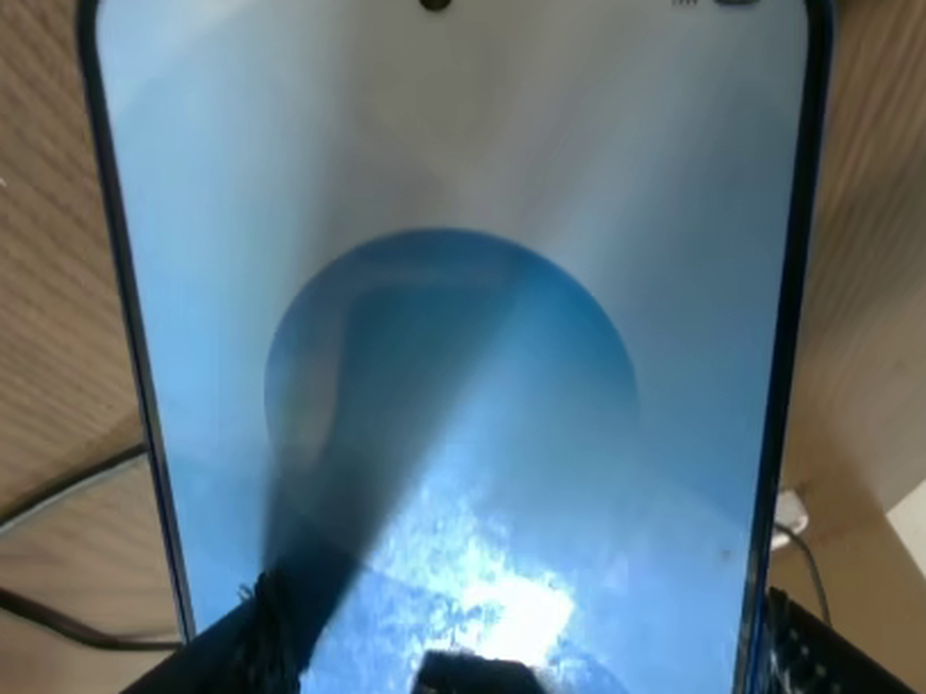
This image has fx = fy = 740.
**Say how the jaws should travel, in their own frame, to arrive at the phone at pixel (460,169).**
0.6 centimeters to the left; 5.8 centimeters up; 0.7 centimeters forward

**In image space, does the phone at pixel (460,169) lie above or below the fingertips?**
above

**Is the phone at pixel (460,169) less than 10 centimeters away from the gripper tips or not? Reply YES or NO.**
YES

